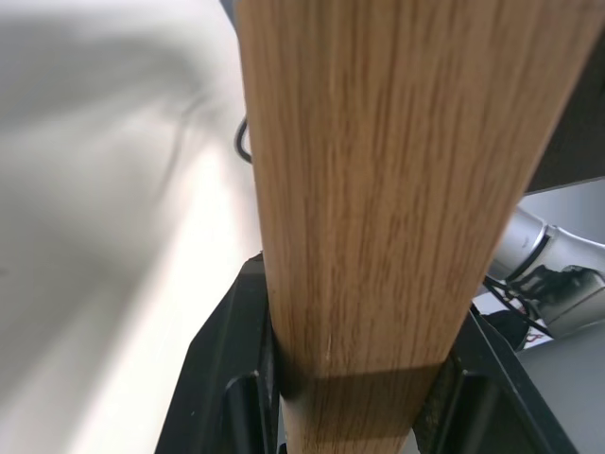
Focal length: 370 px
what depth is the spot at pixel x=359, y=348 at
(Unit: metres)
0.061
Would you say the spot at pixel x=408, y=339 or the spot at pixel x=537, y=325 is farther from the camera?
spot at pixel x=537, y=325
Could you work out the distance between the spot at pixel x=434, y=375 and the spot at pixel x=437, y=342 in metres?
0.009
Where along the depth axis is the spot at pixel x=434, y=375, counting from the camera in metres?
0.066
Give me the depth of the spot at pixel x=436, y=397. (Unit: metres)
0.067
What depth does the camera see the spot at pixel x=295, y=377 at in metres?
0.068
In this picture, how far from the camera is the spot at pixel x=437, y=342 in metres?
0.062
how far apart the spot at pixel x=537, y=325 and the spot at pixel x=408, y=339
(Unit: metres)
0.329
